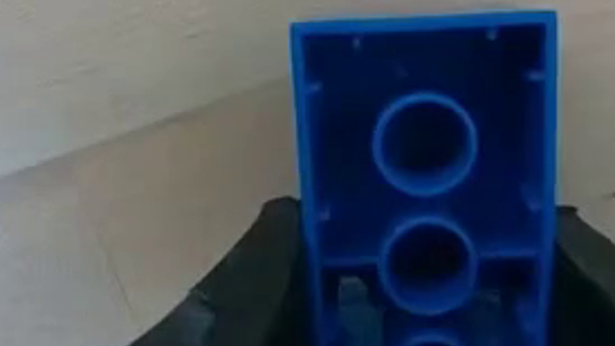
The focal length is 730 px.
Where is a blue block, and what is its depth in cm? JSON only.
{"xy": [427, 90], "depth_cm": 9.4}
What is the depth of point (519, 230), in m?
0.095
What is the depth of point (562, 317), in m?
0.084
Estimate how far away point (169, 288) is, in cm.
11.8
